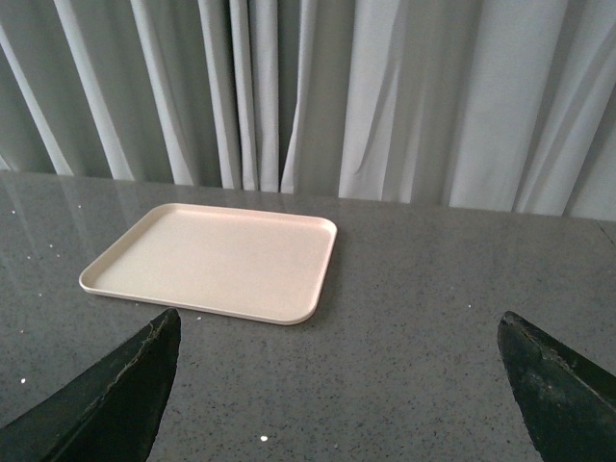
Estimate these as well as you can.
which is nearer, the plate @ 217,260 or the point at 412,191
plate @ 217,260
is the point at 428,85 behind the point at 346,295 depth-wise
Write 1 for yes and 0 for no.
1
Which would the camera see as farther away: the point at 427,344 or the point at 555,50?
point at 555,50
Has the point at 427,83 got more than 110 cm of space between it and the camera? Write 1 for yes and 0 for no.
0
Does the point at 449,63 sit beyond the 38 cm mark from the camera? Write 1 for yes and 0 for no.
1
